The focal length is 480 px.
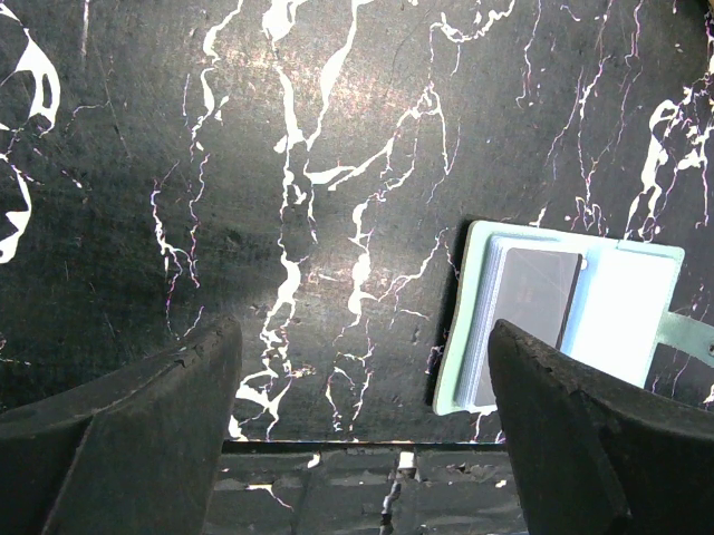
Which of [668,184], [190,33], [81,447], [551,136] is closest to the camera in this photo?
[81,447]

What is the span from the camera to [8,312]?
0.594 feet

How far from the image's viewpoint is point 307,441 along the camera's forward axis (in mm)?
238

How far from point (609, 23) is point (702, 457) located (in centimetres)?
25.2

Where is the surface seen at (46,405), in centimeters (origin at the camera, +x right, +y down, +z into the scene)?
(-5.4, 2.4, 8.4)

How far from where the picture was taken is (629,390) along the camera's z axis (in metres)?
0.089

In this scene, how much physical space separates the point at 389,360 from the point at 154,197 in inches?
5.20

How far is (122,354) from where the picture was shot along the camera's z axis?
0.199 meters

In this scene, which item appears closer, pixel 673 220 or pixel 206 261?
pixel 206 261

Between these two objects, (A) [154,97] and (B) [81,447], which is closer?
(B) [81,447]

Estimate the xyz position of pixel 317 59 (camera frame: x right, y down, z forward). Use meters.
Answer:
(-0.016, -0.084, 0.196)

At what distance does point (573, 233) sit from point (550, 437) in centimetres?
19.3

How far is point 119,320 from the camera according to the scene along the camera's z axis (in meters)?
0.195

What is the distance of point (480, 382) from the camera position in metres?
0.248

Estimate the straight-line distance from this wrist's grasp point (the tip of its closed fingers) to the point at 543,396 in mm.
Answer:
62

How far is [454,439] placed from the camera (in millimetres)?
272

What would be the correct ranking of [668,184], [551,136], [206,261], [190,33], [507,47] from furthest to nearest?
[668,184]
[551,136]
[507,47]
[206,261]
[190,33]

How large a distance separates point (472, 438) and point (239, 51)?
0.232m

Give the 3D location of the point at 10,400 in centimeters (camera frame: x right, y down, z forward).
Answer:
(-13.5, 5.2, 18.9)

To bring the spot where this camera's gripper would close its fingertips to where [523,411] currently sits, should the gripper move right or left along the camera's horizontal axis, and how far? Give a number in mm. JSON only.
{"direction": "right", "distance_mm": 38}

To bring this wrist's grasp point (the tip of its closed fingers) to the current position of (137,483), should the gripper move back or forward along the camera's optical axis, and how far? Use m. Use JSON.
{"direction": "back", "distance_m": 0.064}

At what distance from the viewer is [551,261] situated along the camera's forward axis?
0.812 feet

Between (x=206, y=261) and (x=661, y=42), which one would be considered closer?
(x=206, y=261)

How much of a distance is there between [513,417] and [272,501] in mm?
167

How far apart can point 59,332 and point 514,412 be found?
6.69 inches

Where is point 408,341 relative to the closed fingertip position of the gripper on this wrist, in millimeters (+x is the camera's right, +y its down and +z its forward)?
(24, 18, 95)

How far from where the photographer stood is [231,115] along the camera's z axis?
0.624 ft
